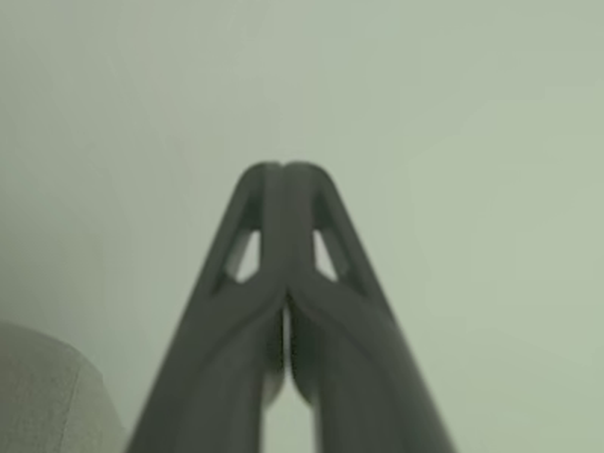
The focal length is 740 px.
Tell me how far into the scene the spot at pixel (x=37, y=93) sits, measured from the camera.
536mm

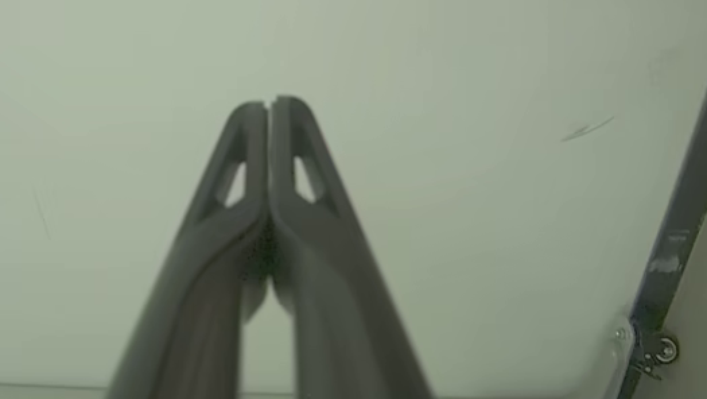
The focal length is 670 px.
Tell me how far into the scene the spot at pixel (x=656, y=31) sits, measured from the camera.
813mm

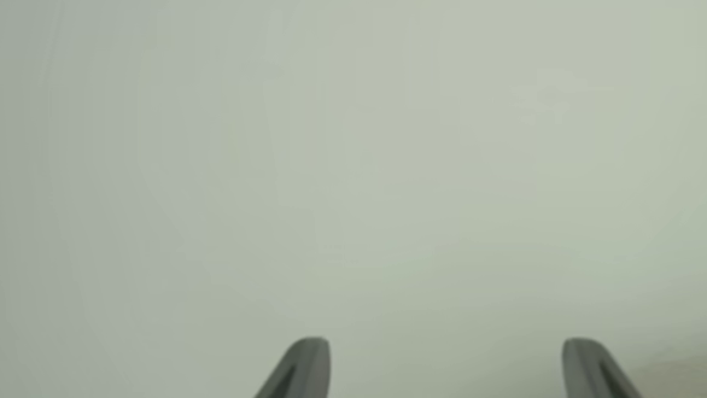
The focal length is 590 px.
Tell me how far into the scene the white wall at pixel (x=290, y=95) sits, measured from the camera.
696mm

